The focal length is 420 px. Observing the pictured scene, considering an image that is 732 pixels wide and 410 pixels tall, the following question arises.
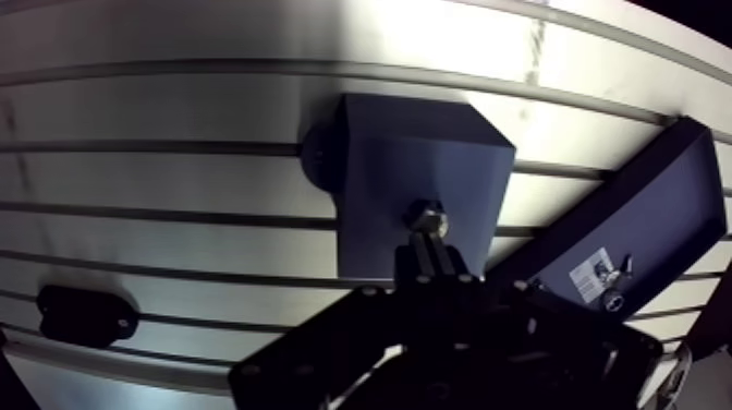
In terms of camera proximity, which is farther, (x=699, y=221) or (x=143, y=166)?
(x=699, y=221)

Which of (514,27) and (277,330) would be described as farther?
(277,330)

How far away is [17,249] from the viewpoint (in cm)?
27.1

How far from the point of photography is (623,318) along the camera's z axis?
0.989 ft

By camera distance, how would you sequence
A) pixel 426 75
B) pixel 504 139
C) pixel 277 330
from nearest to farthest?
pixel 504 139 < pixel 426 75 < pixel 277 330

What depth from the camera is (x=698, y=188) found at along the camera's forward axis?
264 millimetres

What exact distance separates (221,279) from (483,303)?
0.726 feet

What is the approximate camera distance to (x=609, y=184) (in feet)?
0.848

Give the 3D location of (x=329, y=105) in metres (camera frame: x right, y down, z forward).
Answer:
(-0.012, -0.059, 0.232)

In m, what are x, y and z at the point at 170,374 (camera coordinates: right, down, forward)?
(-0.168, 0.154, 0.343)

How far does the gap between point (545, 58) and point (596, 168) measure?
0.302ft

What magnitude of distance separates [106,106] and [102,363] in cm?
26.0

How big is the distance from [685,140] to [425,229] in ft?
0.706

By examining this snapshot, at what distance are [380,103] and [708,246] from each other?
1.050 ft

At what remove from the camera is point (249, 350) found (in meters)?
0.331

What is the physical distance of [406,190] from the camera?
0.595 feet

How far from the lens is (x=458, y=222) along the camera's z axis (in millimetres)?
191

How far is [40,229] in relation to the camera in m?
0.263

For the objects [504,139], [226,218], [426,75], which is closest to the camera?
[504,139]

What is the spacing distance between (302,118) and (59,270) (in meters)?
0.244

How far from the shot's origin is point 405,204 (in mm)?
185

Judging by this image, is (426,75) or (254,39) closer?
(254,39)

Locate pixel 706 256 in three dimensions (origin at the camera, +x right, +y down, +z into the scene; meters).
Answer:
(0.367, 0.049, 0.313)
